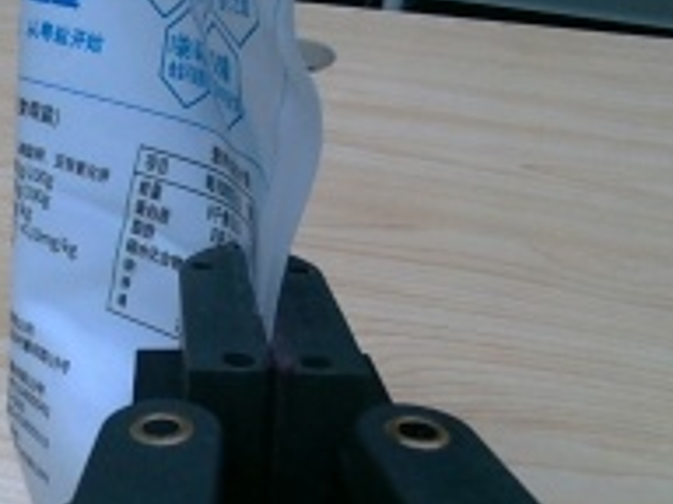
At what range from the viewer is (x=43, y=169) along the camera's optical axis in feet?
0.432

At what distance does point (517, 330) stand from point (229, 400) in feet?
0.693

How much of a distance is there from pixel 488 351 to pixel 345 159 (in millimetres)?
128

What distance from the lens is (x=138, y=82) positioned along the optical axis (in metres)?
0.118

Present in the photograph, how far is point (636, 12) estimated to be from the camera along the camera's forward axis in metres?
1.551

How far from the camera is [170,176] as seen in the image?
121 mm

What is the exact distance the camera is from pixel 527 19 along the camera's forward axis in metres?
1.631

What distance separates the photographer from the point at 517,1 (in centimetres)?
160.4

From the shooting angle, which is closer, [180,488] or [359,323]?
[180,488]

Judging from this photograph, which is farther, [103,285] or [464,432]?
[103,285]

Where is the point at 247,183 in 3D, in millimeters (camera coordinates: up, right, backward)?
(9, -13, -106)

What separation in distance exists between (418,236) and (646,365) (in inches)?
3.64

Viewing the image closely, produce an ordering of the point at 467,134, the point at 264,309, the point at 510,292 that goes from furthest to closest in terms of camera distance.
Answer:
the point at 467,134 → the point at 510,292 → the point at 264,309

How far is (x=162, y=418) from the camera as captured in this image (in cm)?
7.2

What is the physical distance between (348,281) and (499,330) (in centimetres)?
5.5

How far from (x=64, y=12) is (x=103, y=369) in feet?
0.208

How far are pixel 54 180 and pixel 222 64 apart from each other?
4.7cm

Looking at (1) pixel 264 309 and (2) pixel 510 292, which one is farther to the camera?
(2) pixel 510 292

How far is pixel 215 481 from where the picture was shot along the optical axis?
0.064 metres

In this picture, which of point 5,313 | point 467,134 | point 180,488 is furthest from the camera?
point 467,134

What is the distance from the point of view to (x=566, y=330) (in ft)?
0.917

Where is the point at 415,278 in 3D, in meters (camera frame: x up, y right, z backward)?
(-0.010, 0.028, -0.294)

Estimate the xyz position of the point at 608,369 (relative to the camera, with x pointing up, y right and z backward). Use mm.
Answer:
(-38, 85, -266)
